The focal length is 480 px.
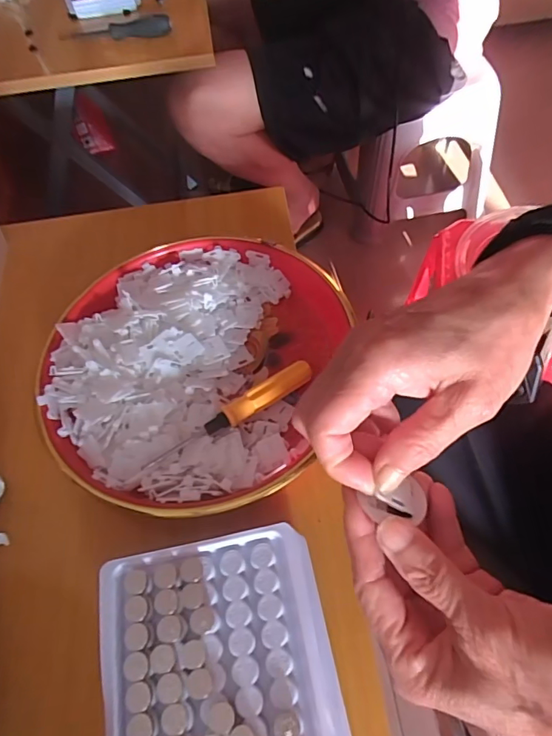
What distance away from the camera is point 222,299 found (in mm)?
369

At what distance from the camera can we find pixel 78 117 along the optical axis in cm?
115.8

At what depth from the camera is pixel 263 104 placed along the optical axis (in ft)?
2.18

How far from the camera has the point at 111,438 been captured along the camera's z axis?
0.30 metres

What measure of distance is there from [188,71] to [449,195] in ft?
2.03

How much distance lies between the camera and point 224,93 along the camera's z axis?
2.084ft

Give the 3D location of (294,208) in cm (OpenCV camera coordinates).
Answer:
(4.1, -34.4, 102.2)

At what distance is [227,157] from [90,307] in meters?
0.48

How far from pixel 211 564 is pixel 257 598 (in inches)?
1.13

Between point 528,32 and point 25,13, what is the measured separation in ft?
4.63

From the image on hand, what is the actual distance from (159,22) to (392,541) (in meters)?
0.65

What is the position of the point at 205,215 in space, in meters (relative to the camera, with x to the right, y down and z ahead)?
(-0.068, -0.149, 0.465)

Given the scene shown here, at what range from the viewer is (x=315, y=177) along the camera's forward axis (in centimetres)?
120.0

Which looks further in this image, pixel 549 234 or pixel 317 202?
pixel 317 202

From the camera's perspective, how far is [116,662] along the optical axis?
0.22 metres

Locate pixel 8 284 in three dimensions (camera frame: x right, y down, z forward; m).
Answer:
(-0.239, -0.075, 0.435)

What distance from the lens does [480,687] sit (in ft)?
0.57

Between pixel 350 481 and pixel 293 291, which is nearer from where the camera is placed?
pixel 350 481

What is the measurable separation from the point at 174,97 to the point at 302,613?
0.63m

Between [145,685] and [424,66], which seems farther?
[424,66]

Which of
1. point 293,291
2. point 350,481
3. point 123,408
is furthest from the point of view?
point 293,291

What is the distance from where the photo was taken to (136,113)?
0.98 metres

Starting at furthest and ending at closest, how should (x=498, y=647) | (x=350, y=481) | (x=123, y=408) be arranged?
(x=123, y=408)
(x=350, y=481)
(x=498, y=647)
